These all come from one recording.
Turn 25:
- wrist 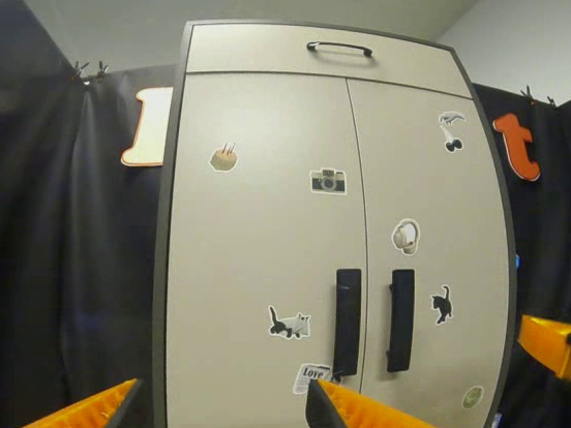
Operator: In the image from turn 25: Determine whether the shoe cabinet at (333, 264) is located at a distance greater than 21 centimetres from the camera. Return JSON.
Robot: {"value": true}
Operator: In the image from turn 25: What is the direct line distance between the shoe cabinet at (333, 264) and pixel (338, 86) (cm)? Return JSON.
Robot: {"value_cm": 30.7}
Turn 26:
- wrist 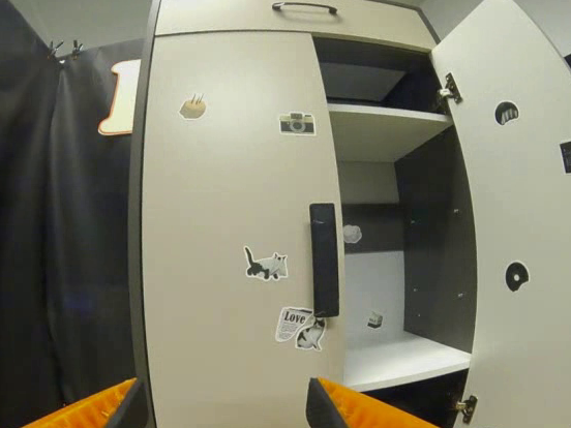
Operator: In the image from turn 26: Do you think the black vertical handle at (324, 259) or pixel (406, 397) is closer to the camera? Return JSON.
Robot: {"value": "black vertical handle at (324, 259)"}
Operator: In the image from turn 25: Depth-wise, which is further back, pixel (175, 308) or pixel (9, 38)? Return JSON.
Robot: {"value": "pixel (9, 38)"}
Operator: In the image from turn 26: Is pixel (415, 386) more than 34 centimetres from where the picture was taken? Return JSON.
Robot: {"value": true}
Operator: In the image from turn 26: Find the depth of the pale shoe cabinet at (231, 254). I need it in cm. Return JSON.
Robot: {"value_cm": 37.8}
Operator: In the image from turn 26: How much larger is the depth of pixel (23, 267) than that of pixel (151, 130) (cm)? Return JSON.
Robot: {"value_cm": 22.4}
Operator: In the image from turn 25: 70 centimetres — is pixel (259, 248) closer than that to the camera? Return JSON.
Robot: {"value": true}
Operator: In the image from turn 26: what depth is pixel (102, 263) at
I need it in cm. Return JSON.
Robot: {"value_cm": 76.4}
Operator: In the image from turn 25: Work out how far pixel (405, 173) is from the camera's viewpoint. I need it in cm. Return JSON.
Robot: {"value_cm": 44.7}
